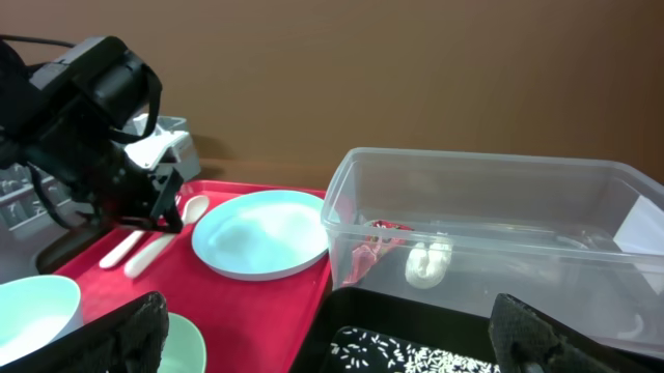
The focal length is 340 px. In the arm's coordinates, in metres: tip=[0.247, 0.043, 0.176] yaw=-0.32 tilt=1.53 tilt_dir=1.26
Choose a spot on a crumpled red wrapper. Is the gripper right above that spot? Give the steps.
Crumpled red wrapper: at (362, 254)
Spot straight below the gripper: below the image
Gap right in the image ≈ 0.025 m
Gap up in the image ≈ 0.163 m
Image right, in the arm's axes = (cos(yaw), sin(yaw)) = (cos(-0.32), sin(-0.32)) = (0.949, -0.315)
Image up, in the arm's axes = (-sin(yaw), cos(yaw)) = (0.315, 0.949)
Move = gap right × image right + gap up × image up = 0.025 × (0.949, -0.315) + 0.163 × (0.315, 0.949) = (0.075, 0.147) m
New position = tip + move = (0.247, 0.043) + (0.075, 0.147) = (0.322, 0.190) m
Distance to move = √(0.075² + 0.147²) = 0.165 m
Lined up (within 0.02 m)? 0.165 ≥ 0.02, so no
